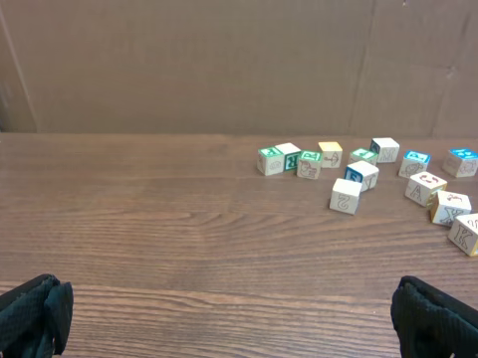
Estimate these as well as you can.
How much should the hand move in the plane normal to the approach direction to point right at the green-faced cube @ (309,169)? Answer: right 12.8 centimeters and down 11.9 centimeters
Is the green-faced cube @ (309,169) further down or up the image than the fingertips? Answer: up
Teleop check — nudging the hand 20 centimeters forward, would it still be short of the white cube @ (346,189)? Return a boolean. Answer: true
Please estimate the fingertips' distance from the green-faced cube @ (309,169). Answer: 39.2 centimeters
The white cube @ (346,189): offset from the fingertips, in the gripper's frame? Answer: right 15.1 centimeters, down 10.8 centimeters and forward 27.1 centimeters
